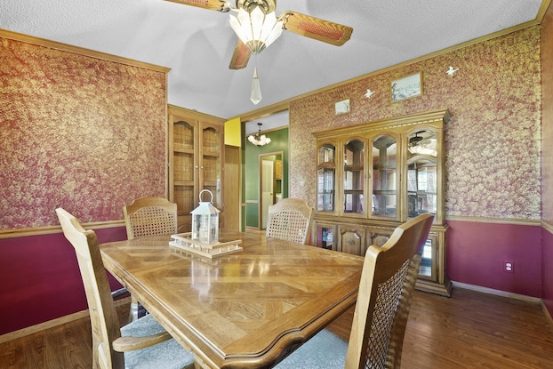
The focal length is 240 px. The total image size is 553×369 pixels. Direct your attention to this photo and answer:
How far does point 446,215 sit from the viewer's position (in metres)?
2.75

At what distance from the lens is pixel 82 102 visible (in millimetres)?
2445

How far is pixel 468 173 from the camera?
8.63 feet

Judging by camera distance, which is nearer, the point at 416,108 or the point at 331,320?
the point at 331,320

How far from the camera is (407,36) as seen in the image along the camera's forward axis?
2.46 metres

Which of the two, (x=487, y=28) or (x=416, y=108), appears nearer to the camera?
(x=487, y=28)

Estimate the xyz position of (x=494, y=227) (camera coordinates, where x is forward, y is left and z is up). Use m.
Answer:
(2.49, -2.24, -0.44)

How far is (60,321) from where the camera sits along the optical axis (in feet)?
7.21

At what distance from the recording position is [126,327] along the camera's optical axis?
1.21m

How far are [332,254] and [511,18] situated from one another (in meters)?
2.81

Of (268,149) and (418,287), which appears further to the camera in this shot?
(268,149)

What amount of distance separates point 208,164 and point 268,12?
2426 mm

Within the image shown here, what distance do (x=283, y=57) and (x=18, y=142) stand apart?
266 centimetres

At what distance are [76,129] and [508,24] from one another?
4323 mm

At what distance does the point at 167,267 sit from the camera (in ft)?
3.89

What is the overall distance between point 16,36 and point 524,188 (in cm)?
488

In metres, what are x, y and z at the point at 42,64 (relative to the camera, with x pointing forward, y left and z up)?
(2.26, 2.17, 1.11)

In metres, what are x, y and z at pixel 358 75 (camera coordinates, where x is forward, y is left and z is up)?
(3.33, -1.13, 1.50)

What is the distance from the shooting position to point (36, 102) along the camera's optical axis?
7.25 feet

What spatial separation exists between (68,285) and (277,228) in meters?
2.06

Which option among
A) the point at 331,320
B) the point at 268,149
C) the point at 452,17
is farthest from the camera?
the point at 268,149

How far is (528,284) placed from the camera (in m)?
2.33

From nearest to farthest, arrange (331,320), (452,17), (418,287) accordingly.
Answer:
(331,320)
(452,17)
(418,287)
